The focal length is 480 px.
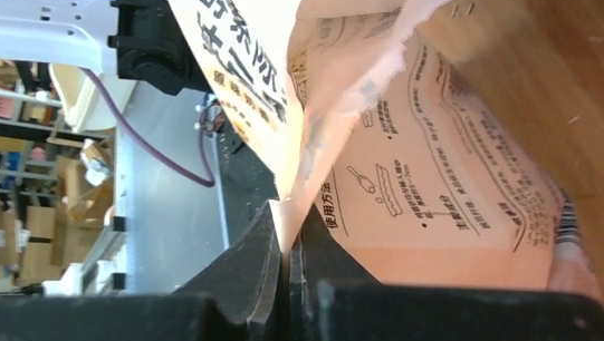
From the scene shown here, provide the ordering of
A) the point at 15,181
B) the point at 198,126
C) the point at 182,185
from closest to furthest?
the point at 198,126, the point at 182,185, the point at 15,181

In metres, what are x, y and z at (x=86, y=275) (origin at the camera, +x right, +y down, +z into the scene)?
(-0.468, 0.228, 1.031)

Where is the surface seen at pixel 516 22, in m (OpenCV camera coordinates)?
(0.125, -0.087, 0.279)

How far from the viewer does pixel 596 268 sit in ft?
0.757

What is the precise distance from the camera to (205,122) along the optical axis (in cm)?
62.6

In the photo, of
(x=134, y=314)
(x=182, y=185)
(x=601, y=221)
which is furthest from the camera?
(x=182, y=185)

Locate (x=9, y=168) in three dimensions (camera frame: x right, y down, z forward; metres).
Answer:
(-2.564, -0.016, 4.090)

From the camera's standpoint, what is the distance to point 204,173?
0.623 meters

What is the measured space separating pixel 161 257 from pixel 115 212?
0.311m

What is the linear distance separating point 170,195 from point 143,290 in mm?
169

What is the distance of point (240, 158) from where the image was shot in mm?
540

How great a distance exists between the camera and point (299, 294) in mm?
77

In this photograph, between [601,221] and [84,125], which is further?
[84,125]

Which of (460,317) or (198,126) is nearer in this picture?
(460,317)

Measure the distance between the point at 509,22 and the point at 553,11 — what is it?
0.026 metres

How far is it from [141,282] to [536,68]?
68.6cm

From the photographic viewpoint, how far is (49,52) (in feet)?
1.489

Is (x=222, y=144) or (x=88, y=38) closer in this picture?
(x=88, y=38)

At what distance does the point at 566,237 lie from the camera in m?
0.227

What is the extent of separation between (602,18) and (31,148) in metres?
4.700

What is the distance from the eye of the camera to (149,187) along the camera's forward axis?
81.1cm

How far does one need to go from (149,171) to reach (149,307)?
829mm

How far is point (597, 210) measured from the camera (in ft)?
0.763
